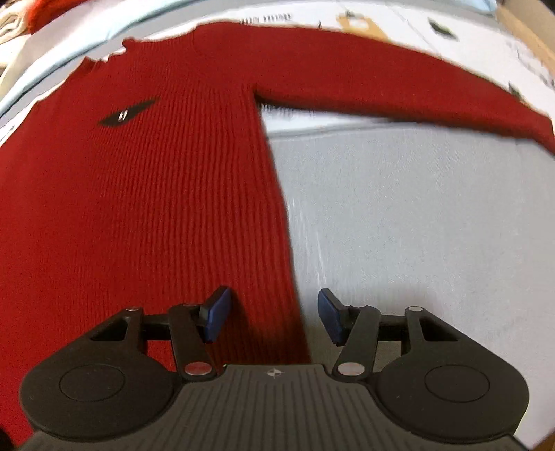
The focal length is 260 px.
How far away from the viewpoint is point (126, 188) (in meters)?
0.176

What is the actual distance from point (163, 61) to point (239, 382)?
0.311 meters

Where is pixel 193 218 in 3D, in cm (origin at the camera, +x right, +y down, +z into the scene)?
(-5.4, -1.0, 16.6)

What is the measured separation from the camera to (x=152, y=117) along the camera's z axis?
0.198m

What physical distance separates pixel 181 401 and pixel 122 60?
1.214 ft

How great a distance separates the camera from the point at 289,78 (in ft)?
0.651

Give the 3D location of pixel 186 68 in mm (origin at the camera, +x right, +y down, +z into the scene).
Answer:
(-92, -170, 218)

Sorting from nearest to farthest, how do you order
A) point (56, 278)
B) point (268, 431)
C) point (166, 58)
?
point (268, 431), point (56, 278), point (166, 58)

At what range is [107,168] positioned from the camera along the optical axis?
0.185 m

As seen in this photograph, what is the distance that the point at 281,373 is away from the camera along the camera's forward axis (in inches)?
2.24

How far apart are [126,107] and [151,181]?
11.2 centimetres

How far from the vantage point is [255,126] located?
0.189 metres

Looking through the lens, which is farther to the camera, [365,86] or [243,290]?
[365,86]

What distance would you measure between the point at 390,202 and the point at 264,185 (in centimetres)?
8.9

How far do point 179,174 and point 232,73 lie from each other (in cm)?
11.4

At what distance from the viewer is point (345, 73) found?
0.643 ft

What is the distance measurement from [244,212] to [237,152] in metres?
0.049

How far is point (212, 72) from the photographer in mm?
211

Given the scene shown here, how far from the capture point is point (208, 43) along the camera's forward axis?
22.5 cm

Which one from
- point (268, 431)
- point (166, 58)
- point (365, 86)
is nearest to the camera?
point (268, 431)

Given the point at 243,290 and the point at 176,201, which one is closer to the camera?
the point at 243,290

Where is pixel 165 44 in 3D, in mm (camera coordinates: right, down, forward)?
(-134, -232, 234)

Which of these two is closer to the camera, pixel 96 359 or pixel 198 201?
pixel 96 359
